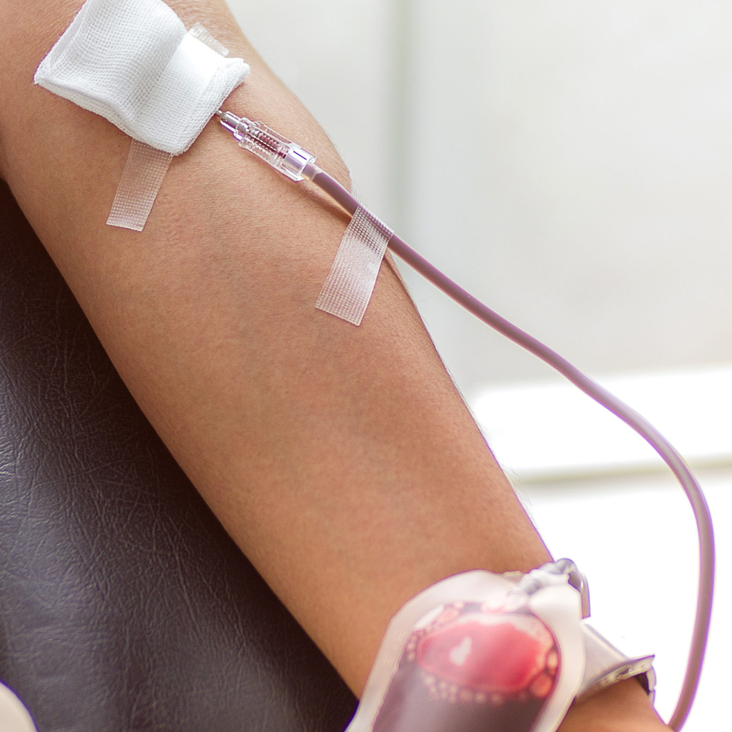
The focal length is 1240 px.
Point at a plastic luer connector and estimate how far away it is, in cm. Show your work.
Location: (270, 147)
Opposite edges: (216, 113), (314, 175)
Span in pixels = √((314 - 216)² + (175 - 113)²) = 116 px
Real span ≈ 3.9 cm
Distance = focal length · real span / span in pixels = 1240 · 3.9 / 116 = 41.7 cm
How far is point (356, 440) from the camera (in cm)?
38.5
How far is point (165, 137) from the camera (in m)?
0.416
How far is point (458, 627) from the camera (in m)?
0.343
